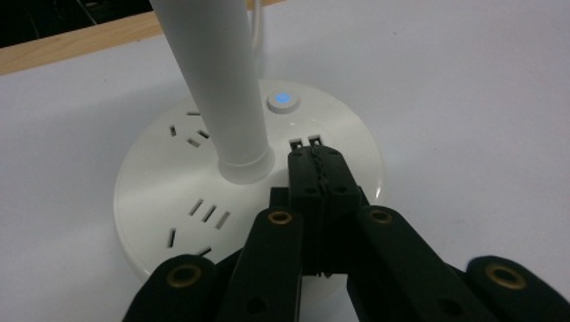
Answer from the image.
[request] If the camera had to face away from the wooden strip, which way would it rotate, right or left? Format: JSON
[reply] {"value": "right"}
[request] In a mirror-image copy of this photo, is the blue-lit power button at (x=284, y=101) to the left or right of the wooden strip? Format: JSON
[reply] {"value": "left"}
